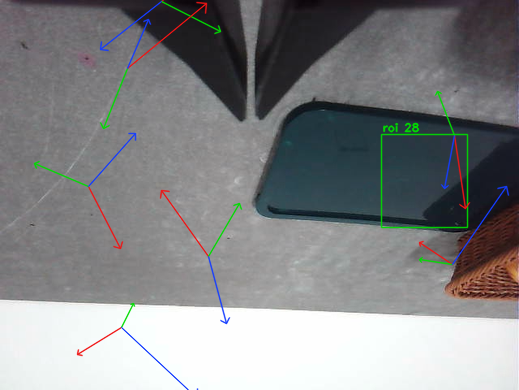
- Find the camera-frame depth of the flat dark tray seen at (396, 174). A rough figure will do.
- 35 centimeters.
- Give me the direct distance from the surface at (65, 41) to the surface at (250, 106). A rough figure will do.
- 13 centimeters.
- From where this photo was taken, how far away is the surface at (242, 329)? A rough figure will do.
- 68 centimeters.
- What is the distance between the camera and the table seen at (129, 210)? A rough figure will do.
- 40 centimeters.
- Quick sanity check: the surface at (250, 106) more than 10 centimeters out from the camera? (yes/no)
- Yes.
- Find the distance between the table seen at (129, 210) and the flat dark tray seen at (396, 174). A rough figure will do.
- 28 centimeters.
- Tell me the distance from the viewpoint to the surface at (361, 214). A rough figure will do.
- 41 centimeters.
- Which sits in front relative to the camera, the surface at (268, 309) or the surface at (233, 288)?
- The surface at (233, 288).
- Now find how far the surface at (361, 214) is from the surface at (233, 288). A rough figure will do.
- 29 centimeters.
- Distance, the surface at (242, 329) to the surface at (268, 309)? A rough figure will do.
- 6 centimeters.
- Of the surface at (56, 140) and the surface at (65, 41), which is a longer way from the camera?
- The surface at (56, 140).
